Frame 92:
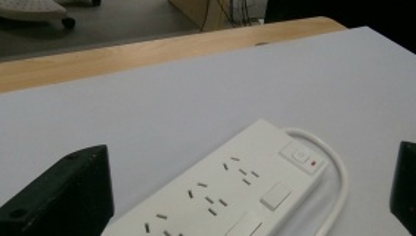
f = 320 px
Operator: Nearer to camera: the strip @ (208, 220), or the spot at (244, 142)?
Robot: the strip @ (208, 220)
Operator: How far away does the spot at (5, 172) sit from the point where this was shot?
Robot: 0.276 m
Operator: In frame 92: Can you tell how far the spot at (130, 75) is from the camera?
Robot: 0.408 m
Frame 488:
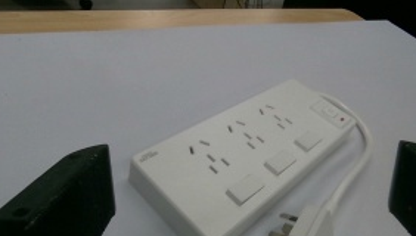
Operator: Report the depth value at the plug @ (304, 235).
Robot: 0.195 m
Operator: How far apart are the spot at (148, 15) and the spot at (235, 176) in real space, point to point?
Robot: 0.344 m
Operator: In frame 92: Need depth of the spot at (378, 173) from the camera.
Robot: 0.334 m
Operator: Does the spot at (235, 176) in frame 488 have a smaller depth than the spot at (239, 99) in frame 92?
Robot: yes
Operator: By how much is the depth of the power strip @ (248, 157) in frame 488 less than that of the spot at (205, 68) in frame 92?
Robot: 0.196 m
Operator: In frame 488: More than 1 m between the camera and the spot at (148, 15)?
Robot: no
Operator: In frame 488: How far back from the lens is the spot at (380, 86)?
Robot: 0.443 m
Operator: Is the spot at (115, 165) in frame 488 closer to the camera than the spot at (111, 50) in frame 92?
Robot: yes
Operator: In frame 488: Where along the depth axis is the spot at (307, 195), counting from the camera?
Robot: 0.264 m
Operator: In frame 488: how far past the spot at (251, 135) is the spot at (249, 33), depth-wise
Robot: 0.211 m
